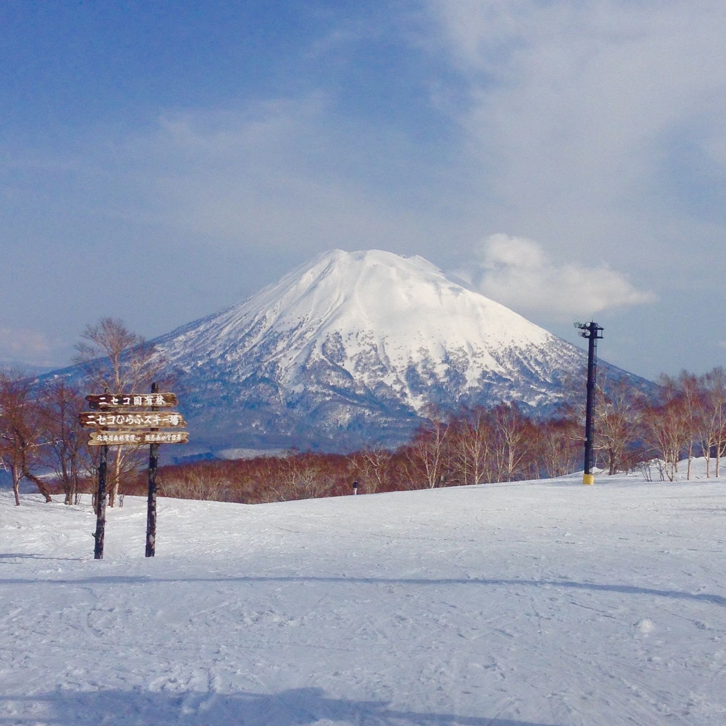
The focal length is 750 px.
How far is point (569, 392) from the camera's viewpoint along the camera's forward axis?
61.7m

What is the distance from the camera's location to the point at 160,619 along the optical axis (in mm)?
8371

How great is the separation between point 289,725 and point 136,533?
16590 millimetres

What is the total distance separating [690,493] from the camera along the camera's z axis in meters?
27.7

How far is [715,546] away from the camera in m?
13.3

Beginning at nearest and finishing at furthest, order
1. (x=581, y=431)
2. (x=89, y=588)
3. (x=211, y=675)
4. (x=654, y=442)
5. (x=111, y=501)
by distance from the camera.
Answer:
(x=211, y=675), (x=89, y=588), (x=111, y=501), (x=654, y=442), (x=581, y=431)

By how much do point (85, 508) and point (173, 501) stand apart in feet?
10.9

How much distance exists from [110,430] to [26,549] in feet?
15.0

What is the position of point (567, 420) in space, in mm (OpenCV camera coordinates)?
(17593, 4992, 64439)

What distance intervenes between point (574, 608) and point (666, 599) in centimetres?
124

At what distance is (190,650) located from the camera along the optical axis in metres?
7.15

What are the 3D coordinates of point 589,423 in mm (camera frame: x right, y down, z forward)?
(11426, 3062, 37760)

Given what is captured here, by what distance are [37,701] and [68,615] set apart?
287 cm

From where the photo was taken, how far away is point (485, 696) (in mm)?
5857

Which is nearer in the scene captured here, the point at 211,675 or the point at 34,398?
the point at 211,675

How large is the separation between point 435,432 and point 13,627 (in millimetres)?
49016

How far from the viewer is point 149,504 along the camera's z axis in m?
14.7

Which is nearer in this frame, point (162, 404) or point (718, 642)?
point (718, 642)

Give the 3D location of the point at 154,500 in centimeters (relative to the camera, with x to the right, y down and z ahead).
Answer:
(-411, 271, 1485)

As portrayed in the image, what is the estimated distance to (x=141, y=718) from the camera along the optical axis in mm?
5548

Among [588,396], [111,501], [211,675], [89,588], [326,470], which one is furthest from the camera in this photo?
[326,470]

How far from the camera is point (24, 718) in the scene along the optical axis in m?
5.60

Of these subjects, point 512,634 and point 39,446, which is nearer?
point 512,634
